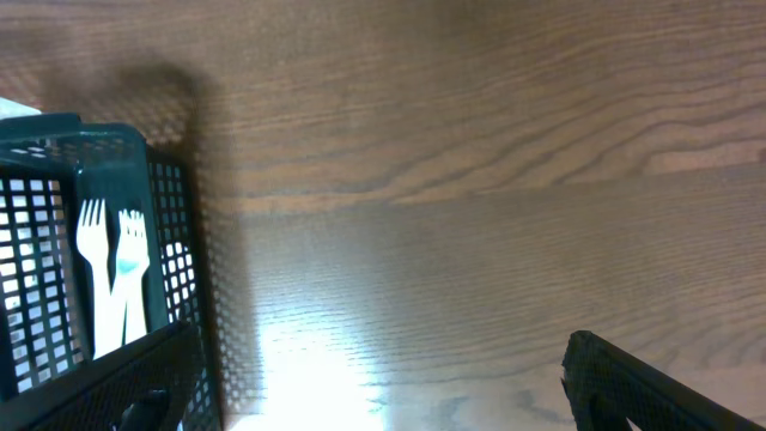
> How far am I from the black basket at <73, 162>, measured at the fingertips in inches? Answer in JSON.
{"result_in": 14}
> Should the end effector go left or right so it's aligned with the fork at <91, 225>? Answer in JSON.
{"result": "left"}
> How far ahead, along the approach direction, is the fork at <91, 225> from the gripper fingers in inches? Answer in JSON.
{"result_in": 9}
